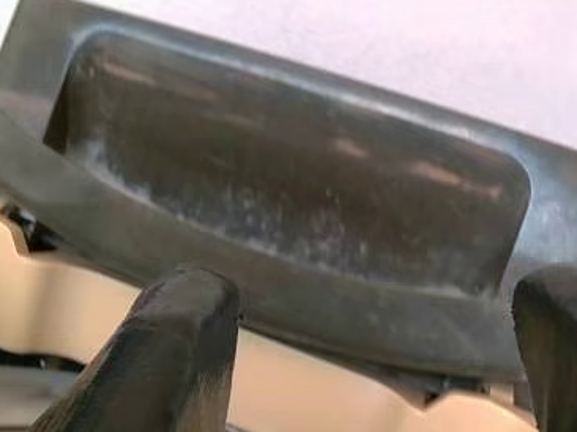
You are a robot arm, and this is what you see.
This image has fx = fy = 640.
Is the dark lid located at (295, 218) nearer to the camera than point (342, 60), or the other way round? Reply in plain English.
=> Going with the dark lid located at (295, 218).
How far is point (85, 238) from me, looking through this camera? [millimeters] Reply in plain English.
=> The depth is 450mm.
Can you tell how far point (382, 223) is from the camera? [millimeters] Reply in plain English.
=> The camera is 399mm from point (382, 223).
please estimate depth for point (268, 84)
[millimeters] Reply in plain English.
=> Point (268, 84) sits about 421mm away.
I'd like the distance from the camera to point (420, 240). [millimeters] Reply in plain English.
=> It's roughly 394mm from the lens.
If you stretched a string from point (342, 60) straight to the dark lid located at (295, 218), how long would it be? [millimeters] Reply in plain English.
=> The distance is about 277mm.
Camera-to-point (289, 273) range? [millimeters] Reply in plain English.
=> It's 411mm away.
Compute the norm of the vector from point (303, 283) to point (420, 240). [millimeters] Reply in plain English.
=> It comes to 79mm.
